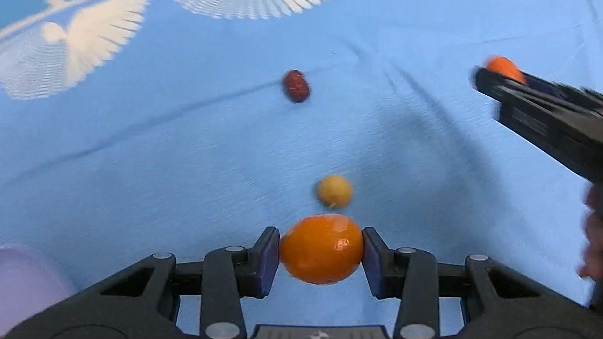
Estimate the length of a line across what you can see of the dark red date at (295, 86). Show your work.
True span: about 3.5 cm
Edges: (287, 71), (303, 102)
Span in the image = sqrt((303 - 287)^2 + (102 - 71)^2) = 35 px
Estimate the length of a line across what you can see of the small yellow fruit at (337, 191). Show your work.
True span: about 3.0 cm
Edges: (315, 191), (352, 191)
Span in the image = 352 - 315 = 37 px
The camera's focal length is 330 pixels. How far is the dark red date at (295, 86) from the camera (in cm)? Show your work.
Depth = focal length * true span / span in the image = 330 * 3.5 / 35 = 33.0 cm
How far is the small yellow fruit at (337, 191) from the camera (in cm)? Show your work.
Depth = focal length * true span / span in the image = 330 * 3.0 / 37 = 26.8 cm
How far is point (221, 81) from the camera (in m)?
0.326
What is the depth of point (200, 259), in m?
0.235
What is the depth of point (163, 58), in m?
0.335
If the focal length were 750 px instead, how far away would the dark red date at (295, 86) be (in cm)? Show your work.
Depth = focal length * true span / span in the image = 750 * 3.5 / 35 = 75.0 cm
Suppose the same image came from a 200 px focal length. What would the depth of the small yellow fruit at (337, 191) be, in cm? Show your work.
Depth = focal length * true span / span in the image = 200 * 3.0 / 37 = 16.2 cm
